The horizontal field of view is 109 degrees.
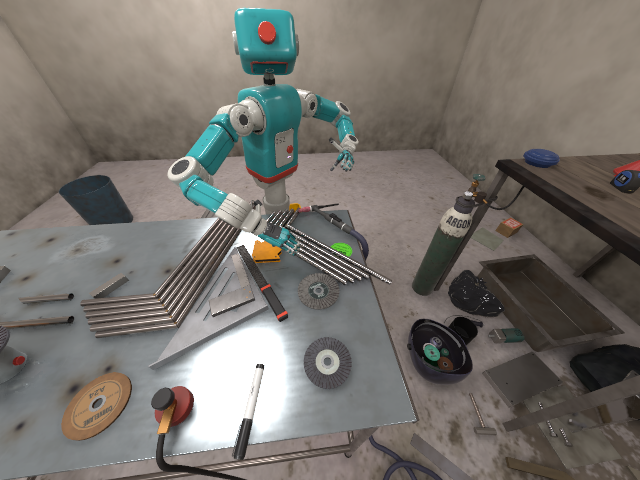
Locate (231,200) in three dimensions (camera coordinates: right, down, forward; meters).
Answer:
(-0.185, -0.082, 0.484)

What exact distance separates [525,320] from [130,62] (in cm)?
415.1

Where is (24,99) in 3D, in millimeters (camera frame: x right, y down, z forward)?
(-2928, -1392, 2296)

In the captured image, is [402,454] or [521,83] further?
[521,83]

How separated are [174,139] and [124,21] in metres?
1.121

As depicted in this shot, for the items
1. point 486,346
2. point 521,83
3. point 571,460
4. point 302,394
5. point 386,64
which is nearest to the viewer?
point 302,394

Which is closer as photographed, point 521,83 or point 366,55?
point 521,83

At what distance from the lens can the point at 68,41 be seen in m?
2.309

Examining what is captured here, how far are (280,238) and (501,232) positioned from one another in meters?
2.304

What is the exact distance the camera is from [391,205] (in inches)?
94.83

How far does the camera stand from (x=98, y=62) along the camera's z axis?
2.439 metres

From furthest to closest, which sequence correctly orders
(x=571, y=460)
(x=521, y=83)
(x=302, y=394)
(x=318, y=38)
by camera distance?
1. (x=318, y=38)
2. (x=521, y=83)
3. (x=571, y=460)
4. (x=302, y=394)

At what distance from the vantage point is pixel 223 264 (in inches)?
25.59

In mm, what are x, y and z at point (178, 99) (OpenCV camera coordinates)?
(-1670, -1659, 2736)

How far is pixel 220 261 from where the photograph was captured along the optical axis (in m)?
0.650

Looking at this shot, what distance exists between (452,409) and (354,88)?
320.9 centimetres

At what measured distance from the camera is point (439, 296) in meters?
1.608

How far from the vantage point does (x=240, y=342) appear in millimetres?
496

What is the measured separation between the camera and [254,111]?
2.217 feet

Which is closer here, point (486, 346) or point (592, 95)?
point (486, 346)

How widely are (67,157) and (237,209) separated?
364.1 centimetres

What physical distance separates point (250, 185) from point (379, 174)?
5.175ft

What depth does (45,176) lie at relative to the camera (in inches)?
95.99
